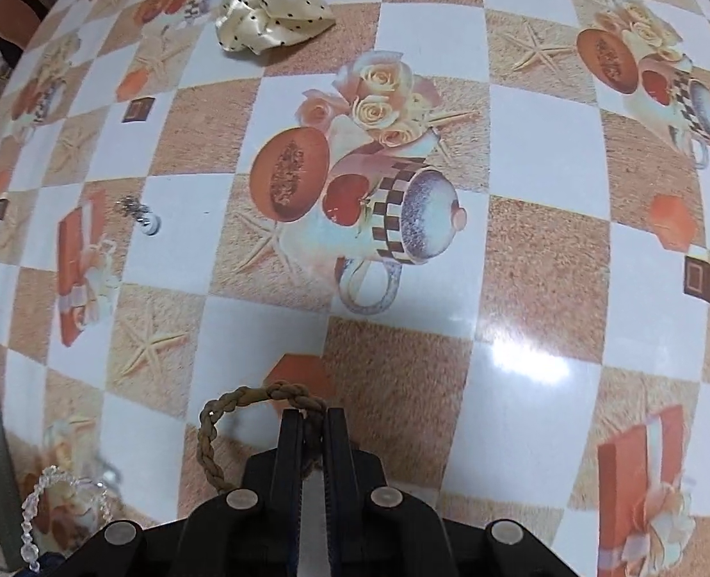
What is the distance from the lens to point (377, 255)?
176 millimetres

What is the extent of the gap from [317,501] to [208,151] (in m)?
0.19

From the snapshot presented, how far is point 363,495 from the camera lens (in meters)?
0.08

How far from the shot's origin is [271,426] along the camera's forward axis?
17.1 centimetres

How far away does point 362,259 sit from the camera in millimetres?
176

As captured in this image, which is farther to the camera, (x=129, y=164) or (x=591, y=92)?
(x=129, y=164)

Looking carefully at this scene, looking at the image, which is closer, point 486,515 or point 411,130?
point 486,515

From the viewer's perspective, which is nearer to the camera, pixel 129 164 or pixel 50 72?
pixel 129 164

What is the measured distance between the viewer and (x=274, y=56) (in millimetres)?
208

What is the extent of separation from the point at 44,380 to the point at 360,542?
255 millimetres

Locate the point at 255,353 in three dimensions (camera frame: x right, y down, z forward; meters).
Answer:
(-0.046, 0.030, 0.179)

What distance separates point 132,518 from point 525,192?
27.7cm

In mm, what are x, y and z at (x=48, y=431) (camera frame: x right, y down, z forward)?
(-209, 95, 197)

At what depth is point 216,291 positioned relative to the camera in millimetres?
187

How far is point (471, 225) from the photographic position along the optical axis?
17.0cm

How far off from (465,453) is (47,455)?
27.1cm

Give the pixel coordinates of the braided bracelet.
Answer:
[217,437]

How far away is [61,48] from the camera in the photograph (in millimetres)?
273
